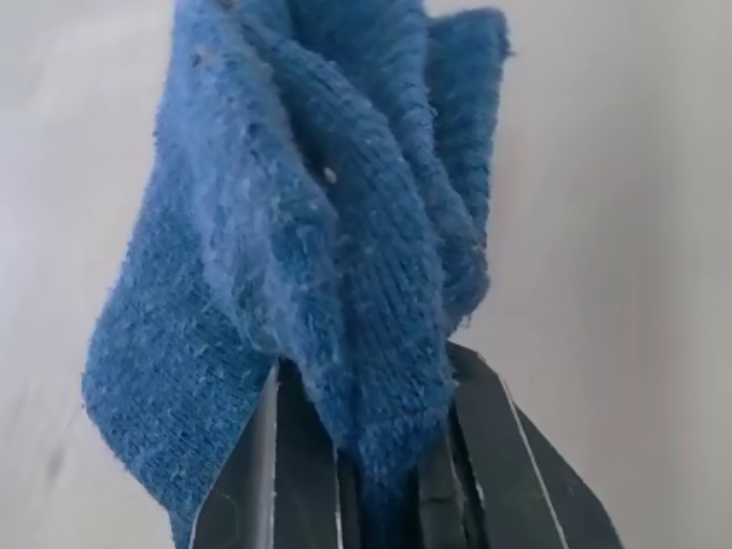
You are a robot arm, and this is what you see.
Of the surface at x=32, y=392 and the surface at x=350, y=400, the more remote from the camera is the surface at x=32, y=392.
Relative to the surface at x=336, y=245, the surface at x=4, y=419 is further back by 0.19 m.
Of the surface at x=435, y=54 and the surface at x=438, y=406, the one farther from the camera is the surface at x=435, y=54.
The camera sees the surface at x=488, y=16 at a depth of 0.12 m.
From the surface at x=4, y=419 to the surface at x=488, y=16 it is 0.25 m.
